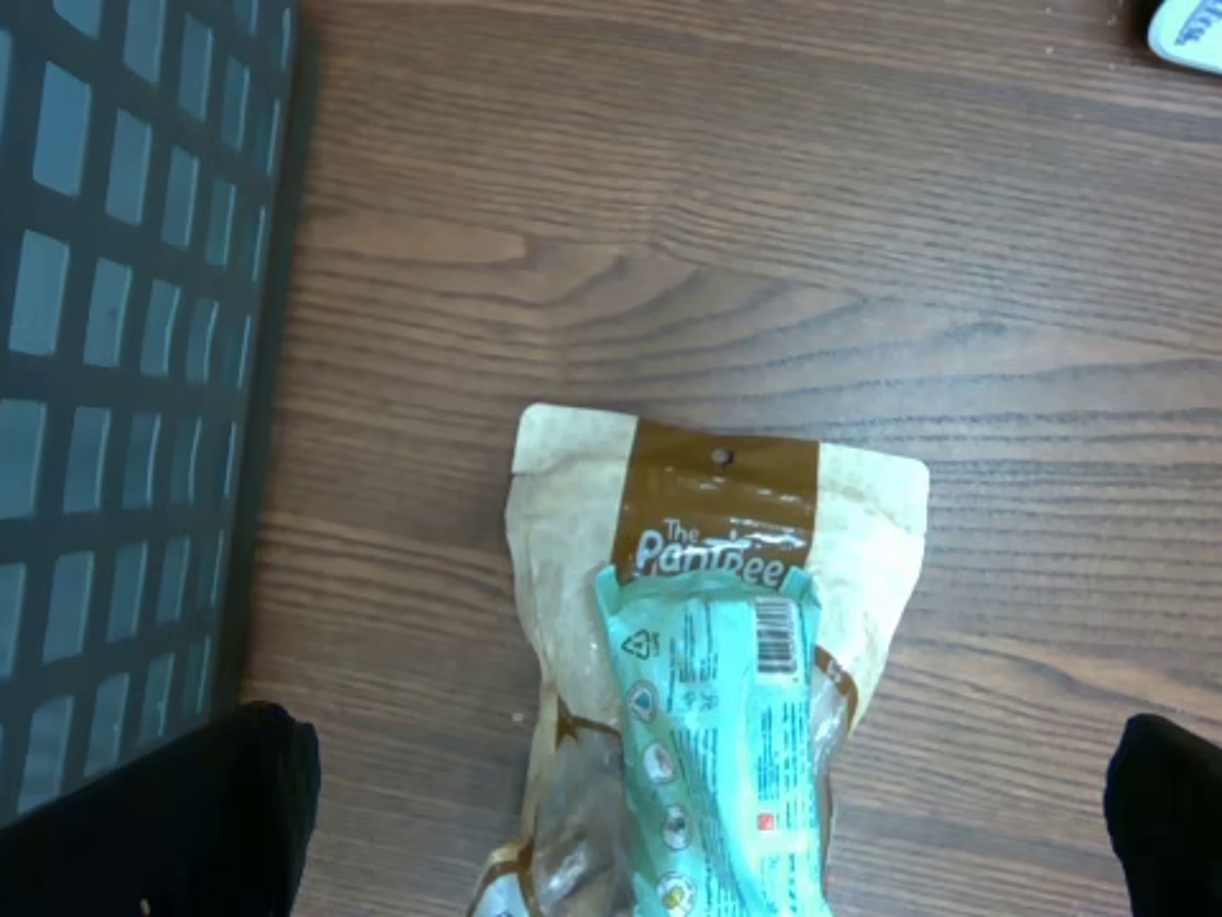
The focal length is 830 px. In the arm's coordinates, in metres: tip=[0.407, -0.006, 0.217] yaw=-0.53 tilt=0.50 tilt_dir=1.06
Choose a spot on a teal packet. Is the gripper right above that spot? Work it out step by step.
Teal packet: pixel (709, 632)
Spot straight below the gripper: (703, 584)
Error right in the picture ≈ 0.002 m
Error up in the picture ≈ -0.014 m
Picture right, in the arm's axes = (cos(yaw), sin(yaw)) = (cos(-0.53), sin(-0.53)) = (0.863, -0.506)
Picture up, in the arm's axes = (-sin(yaw), cos(yaw)) = (0.506, 0.863)
Move = error right × picture right + error up × picture up = 0.002 × (0.863, -0.506) + (-0.014) × (0.506, 0.863) = (-0.005, -0.013) m
Goal = tip + move = (0.407, -0.006) + (-0.005, -0.013) = (0.402, -0.019) m
Distance to move = √((-0.005)² + (-0.013)²) = 0.014 m
Lined up (within 0.02 m)? 0.014 < 0.02, so yes
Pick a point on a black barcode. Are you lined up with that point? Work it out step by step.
Black barcode: pixel (777, 610)
Spot straight below the gripper: (703, 584)
Error right in the picture ≈ 0.024 m
Error up in the picture ≈ -0.008 m
Picture right, in the arm's axes = (cos(yaw), sin(yaw)) = (cos(-0.53), sin(-0.53)) = (0.863, -0.506)
Picture up, in the arm's axes = (-sin(yaw), cos(yaw)) = (0.506, 0.863)
Move = error right × picture right + error up × picture up = 0.024 × (0.863, -0.506) + (-0.008) × (0.506, 0.863) = (0.017, -0.019) m
Goal = tip + move = (0.407, -0.006) + (0.017, -0.019) = (0.424, -0.025) m
Distance to move = √(0.017² + (-0.019)²) = 0.025 m
Lined up (within 0.02 m)? 0.025 ≥ 0.02, so no
